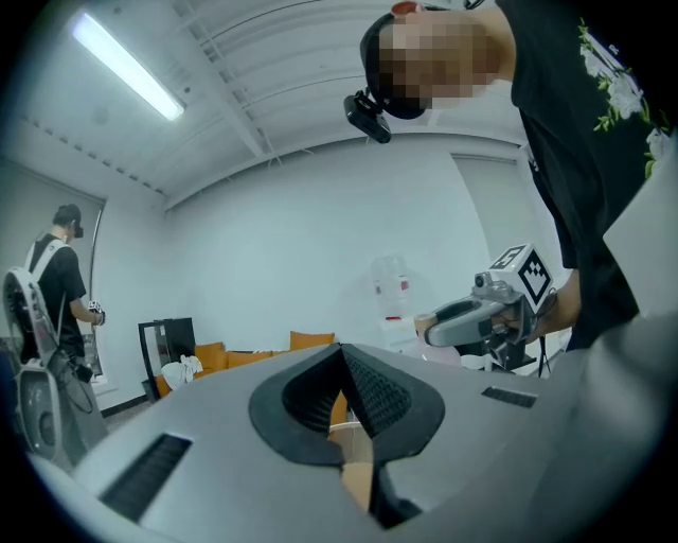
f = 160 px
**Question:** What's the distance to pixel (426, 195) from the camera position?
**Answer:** 1.50 metres

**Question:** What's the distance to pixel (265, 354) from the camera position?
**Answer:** 1.33 metres

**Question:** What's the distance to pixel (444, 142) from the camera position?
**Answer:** 1.55 metres

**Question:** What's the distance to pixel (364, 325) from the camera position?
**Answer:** 1.42 metres

